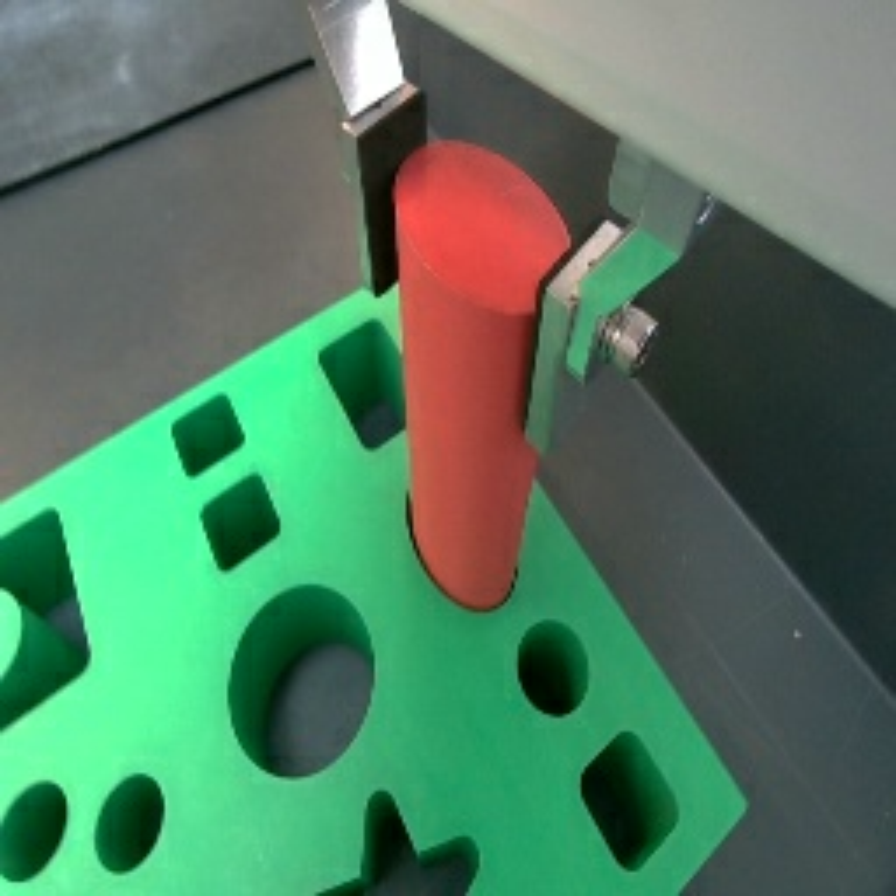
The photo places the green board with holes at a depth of 21.2 cm.
